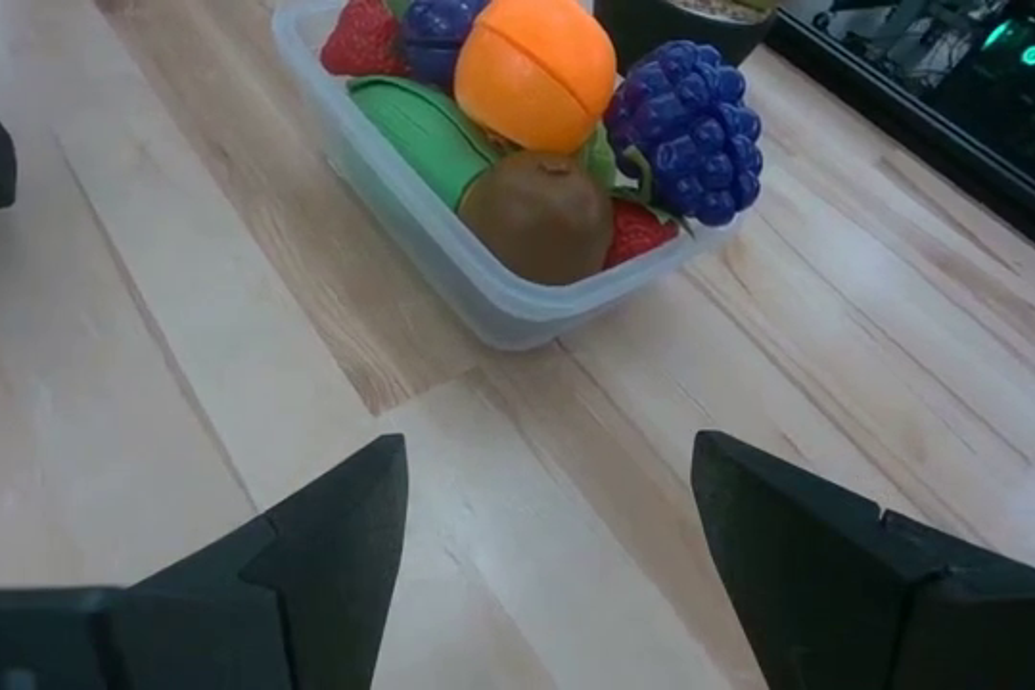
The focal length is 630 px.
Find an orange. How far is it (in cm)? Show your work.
Pixel: (535, 66)
Edges: (471, 35), (607, 102)
Span in pixels = √((607 − 471)² + (102 − 35)²) = 152 px
Physical span ≈ 4.8 cm
Distance = focal length × physical span / span in pixels = 630 × 4.8 / 152 = 19.9 cm
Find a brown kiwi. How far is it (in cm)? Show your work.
Pixel: (535, 209)
Edges: (493, 167), (598, 271)
Span in pixels = √((598 − 493)² + (271 − 167)²) = 148 px
Physical span ≈ 4.6 cm
Distance = focal length × physical span / span in pixels = 630 × 4.6 / 148 = 19.6 cm
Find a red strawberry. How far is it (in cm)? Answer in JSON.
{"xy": [361, 54], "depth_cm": 24.1}
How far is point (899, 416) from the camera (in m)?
0.261
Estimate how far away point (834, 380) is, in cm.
26.5
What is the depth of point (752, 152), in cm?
20.5
